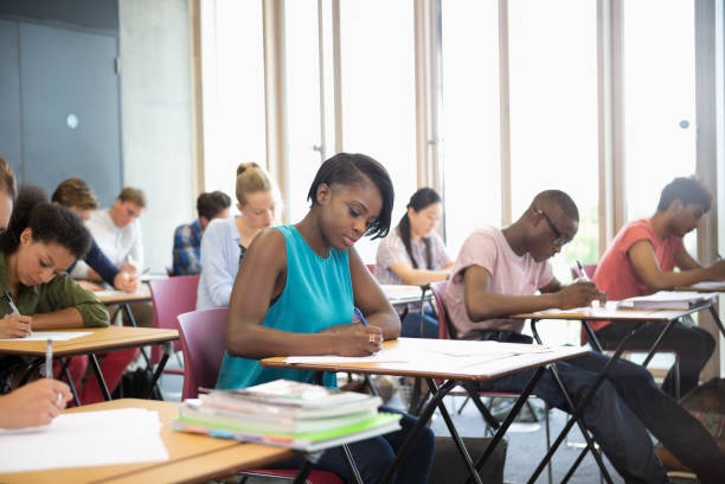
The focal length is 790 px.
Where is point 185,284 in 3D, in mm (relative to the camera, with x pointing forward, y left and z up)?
(3969, 886, -210)

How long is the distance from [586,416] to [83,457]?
196 centimetres

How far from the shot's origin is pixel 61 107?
22.1 feet

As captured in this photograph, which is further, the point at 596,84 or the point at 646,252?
the point at 596,84

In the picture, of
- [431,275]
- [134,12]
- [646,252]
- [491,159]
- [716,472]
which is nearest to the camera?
[716,472]

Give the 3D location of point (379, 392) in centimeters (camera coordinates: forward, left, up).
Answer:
(534, -12, -101)

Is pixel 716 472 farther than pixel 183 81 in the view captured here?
No

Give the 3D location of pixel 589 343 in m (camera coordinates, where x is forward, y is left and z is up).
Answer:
(4.05, -1.16, -0.52)

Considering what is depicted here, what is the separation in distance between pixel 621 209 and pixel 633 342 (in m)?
1.85

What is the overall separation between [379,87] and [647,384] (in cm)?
447

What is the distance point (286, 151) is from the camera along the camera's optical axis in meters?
7.58

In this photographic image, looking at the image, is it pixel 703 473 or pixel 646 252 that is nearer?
pixel 703 473

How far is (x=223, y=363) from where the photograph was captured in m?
2.19

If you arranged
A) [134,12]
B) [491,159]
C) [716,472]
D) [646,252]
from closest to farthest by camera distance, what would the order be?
[716,472]
[646,252]
[491,159]
[134,12]

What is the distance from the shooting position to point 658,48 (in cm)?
543

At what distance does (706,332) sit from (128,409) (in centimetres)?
345

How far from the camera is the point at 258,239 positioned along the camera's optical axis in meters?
2.19

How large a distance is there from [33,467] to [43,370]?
5.97 ft

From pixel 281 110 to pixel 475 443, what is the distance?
18.6 feet

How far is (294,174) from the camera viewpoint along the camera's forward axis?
756cm

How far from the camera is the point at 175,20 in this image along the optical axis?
7.93 metres

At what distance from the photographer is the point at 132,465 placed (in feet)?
3.48

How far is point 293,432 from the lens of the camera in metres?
1.09
